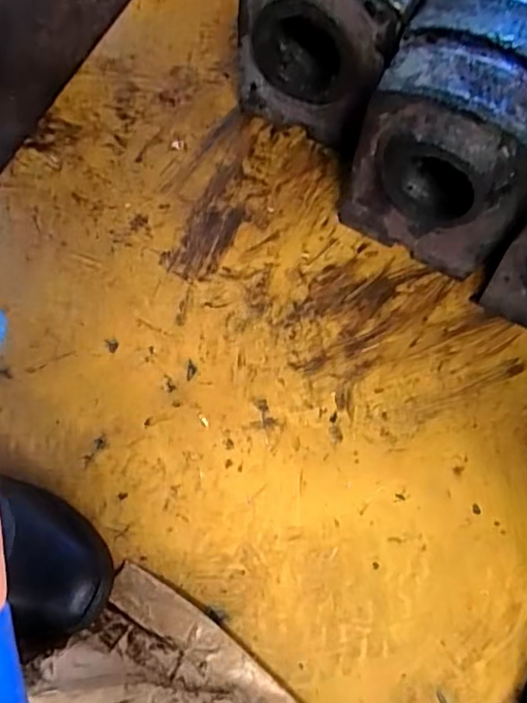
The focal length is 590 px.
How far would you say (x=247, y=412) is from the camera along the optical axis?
55.8 centimetres

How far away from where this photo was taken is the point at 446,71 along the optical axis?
46.7 cm

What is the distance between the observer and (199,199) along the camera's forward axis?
64.6cm

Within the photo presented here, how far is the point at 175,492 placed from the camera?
1.733 feet

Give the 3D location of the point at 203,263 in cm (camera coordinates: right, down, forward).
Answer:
(-6.2, -8.9, 61.6)

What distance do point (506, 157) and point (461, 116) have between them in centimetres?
4.7

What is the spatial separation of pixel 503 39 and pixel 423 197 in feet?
0.480

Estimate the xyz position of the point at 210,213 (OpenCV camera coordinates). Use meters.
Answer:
(-0.056, -0.145, 0.641)

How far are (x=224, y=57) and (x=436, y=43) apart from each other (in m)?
0.301

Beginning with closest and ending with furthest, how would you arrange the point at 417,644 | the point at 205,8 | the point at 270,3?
the point at 417,644 < the point at 270,3 < the point at 205,8

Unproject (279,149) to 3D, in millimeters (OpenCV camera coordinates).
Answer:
(17, -219, 668)

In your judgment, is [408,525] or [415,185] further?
[415,185]

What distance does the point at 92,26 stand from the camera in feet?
2.496

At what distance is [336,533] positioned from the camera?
51.8 centimetres

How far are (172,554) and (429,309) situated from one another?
0.346 meters

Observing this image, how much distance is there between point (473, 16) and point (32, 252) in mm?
454

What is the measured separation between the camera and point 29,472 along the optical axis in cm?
53.2

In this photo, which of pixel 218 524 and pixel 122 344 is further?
pixel 122 344

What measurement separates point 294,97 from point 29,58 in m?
0.359

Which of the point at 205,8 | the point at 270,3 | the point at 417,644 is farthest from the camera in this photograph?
the point at 205,8

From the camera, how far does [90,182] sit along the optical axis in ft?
2.170

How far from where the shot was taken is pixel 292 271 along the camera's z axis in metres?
0.613
